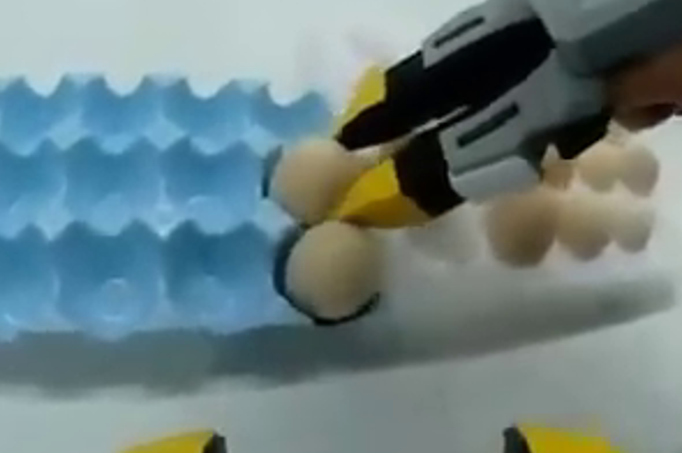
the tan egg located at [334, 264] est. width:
4.2 cm.
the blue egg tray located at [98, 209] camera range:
19.9 cm.
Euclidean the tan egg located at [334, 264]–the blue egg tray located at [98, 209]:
11.0 cm.
